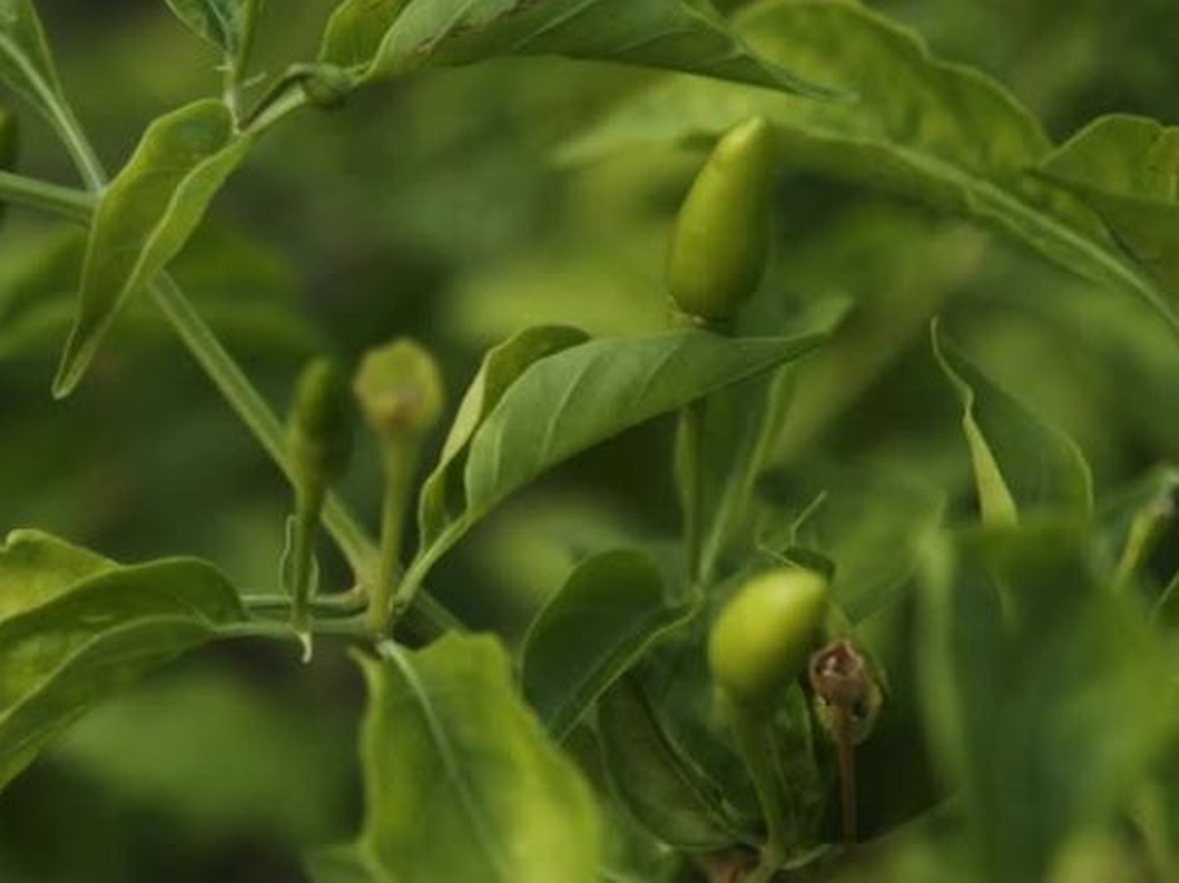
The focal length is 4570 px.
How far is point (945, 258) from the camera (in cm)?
70.1
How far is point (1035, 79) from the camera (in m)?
0.69
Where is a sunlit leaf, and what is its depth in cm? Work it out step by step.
Location: (148, 219)
Edge pixels: (56, 394), (219, 102)
Span in pixels = √((219 − 56)² + (394 − 102)²) = 334 px
True span ≈ 3.2 cm
Distance = focal length × true span ÷ span in pixels = 4570 × 3.2 ÷ 334 = 43.8 cm
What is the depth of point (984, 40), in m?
0.69
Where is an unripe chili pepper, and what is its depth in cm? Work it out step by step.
Location: (313, 477)
Edge pixels: (306, 658), (325, 359)
Span in pixels = √((325 − 306)² + (658 − 359)²) = 300 px
True span ≈ 2.7 cm
Distance = focal length × true span ÷ span in pixels = 4570 × 2.7 ÷ 300 = 41.1 cm
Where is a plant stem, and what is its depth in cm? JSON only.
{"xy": [171, 311], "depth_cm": 45.8}
